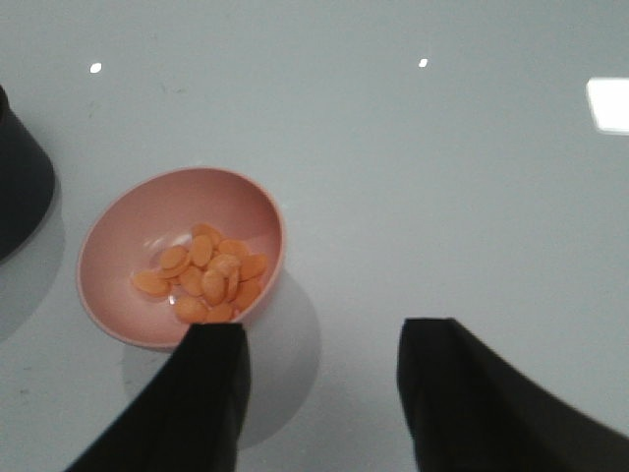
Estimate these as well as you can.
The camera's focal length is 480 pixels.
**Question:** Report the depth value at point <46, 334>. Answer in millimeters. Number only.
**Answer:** 345

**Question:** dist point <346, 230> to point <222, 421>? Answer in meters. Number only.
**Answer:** 0.29

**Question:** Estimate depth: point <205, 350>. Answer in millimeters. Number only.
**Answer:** 100

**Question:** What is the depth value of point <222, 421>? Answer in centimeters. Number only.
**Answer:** 8

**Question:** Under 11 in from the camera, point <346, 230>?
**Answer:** No

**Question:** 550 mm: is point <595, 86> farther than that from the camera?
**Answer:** No

